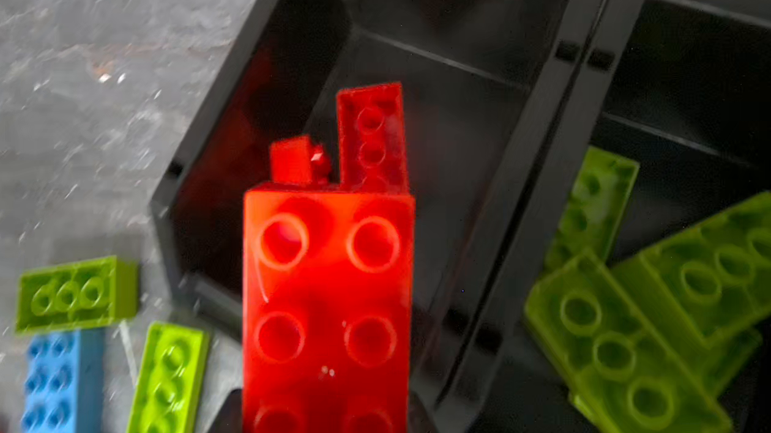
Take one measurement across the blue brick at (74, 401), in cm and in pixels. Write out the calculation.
Actual size ≈ 3.8 cm
Edges: (26, 399), (101, 403)
Size in pixels = √((101 − 26)² + (403 − 399)²) = 75 px
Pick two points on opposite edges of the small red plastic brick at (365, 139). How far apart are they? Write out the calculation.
Actual size ≈ 3.2 cm
Edges: (339, 142), (404, 137)
Size in pixels = √((404 − 339)² + (142 − 137)²) = 65 px
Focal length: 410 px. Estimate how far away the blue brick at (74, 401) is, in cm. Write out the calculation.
Distance from the camera = focal length × actual size / size in pixels = 410 × 3.8 / 75 = 20.8 cm
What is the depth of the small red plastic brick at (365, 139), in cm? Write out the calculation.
Distance from the camera = focal length × actual size / size in pixels = 410 × 3.2 / 65 = 20.2 cm
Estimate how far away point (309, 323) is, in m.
0.074
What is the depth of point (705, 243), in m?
0.151
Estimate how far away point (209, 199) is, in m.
0.176
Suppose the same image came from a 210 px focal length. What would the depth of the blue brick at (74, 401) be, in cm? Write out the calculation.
Distance from the camera = focal length × actual size / size in pixels = 210 × 3.8 / 75 = 10.6 cm
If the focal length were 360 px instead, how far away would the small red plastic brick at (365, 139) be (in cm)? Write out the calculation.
Distance from the camera = focal length × actual size / size in pixels = 360 × 3.2 / 65 = 17.7 cm
